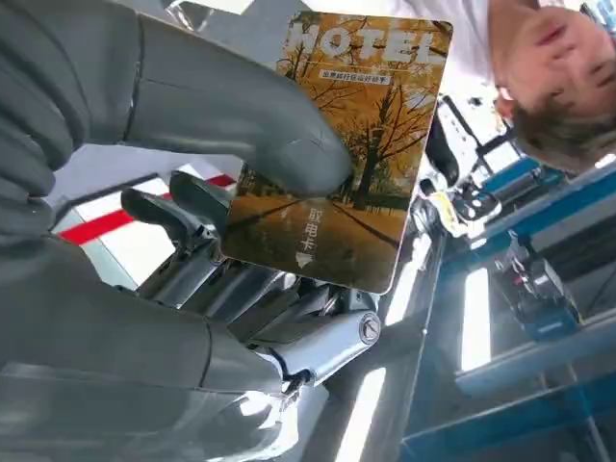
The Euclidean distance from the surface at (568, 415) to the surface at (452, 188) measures 139 cm.
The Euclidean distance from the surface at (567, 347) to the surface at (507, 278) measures 51 cm.
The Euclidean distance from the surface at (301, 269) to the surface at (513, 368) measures 267 cm.
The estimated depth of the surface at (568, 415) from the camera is 210 cm.
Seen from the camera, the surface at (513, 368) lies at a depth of 236 cm.
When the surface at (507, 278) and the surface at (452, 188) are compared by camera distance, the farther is the surface at (507, 278).
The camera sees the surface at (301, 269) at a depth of 12 cm.
